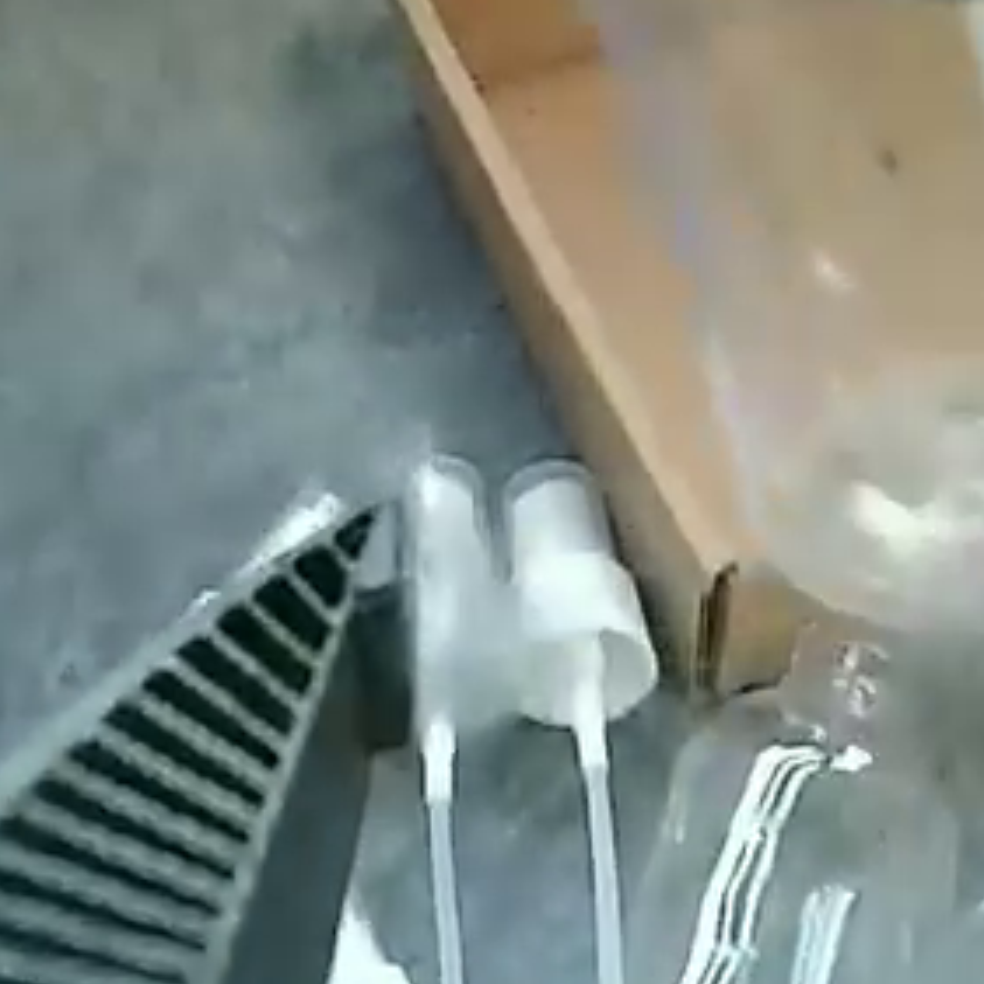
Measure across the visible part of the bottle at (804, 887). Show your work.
Actual size ≈ 4.6 cm
Edge pixels: (642, 887), (950, 887)
Size in pixels = 950 - 642 = 308 px
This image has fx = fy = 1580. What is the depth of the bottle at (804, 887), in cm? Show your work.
Distance from the camera = focal length × actual size / size in pixels = 1580 × 4.6 / 308 = 23.6 cm
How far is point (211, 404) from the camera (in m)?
0.30
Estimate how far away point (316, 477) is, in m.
0.29
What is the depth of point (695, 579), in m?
0.24
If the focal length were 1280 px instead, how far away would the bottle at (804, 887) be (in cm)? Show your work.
Distance from the camera = focal length × actual size / size in pixels = 1280 × 4.6 / 308 = 19.1 cm
